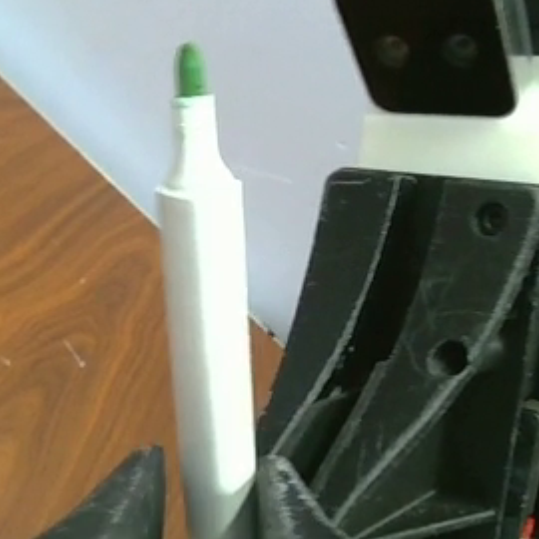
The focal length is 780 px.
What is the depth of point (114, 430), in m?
0.559
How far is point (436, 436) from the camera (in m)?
0.185
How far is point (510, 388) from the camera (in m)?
0.176
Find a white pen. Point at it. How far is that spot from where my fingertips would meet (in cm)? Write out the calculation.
Where the fingertips would meet: pixel (209, 470), depth ≈ 14.8 cm
White pen: pixel (202, 196), depth ≈ 11.4 cm
Forward = object depth − fingertip depth = 11.4 − 14.8 = -3.4 cm
Right of the fingertips ≈ 0.1 cm
Down from the fingertips ≈ -4.6 cm
Distance = √(forward² + right² + down²) = √((-3.4)² + 0.1² + (-4.6)²) = 5.7 cm
